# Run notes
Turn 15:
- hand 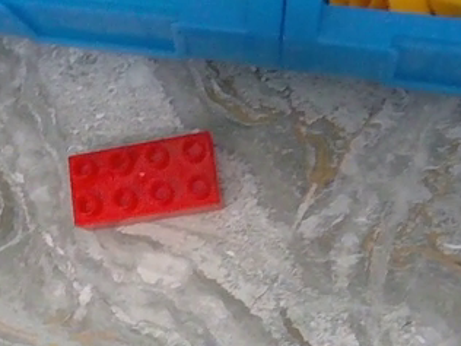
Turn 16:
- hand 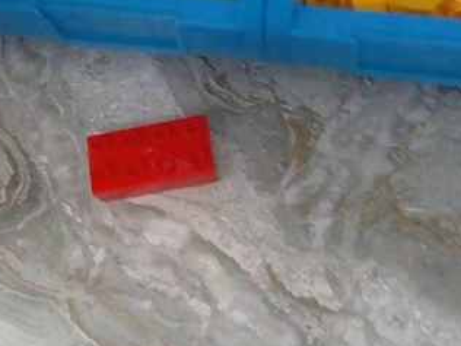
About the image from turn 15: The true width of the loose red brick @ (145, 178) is 33 millimetres.
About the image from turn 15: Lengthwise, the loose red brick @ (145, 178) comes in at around 64 millimetres.
